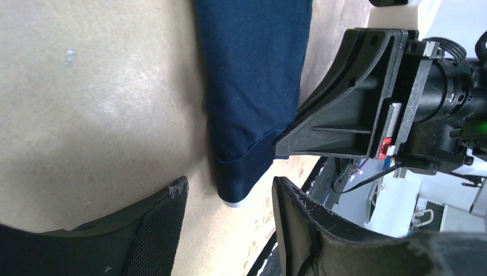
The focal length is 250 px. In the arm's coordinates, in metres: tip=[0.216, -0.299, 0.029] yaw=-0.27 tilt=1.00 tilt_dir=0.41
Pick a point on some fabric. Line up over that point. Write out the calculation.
Fabric: at (254, 31)
Going straight down, the gripper lands at: (219, 176)
Offset right in the image: about 0.017 m
Offset up in the image: about 0.086 m
Image right, in the arm's axes = (cos(yaw), sin(yaw)) = (cos(-0.27), sin(-0.27)) = (0.964, -0.267)
Image up, in the arm's axes = (-sin(yaw), cos(yaw)) = (0.267, 0.964)
Move = offset right * image right + offset up * image up = 0.017 * (0.964, -0.267) + 0.086 * (0.267, 0.964) = (0.039, 0.078) m
Target = tip + move = (0.216, -0.299) + (0.039, 0.078) = (0.255, -0.221) m
Distance to move = sqrt(0.039^2 + 0.078^2) = 0.087 m
Lined up to begin with (within 0.02 m)? 0.087 >= 0.02, so no
